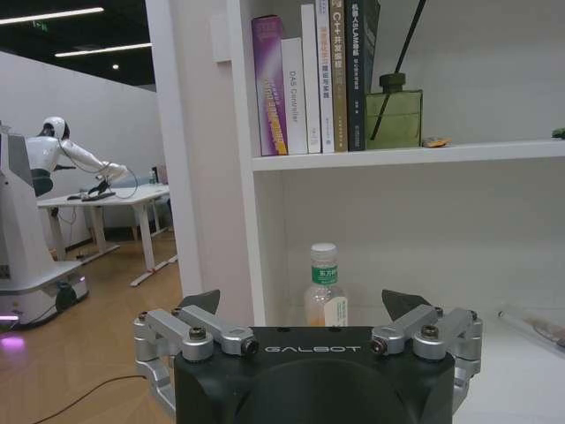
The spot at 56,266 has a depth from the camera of 2.60 meters.
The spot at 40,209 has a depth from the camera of 3.38 meters.
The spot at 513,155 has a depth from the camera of 0.45 meters.
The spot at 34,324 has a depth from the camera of 2.33 meters.
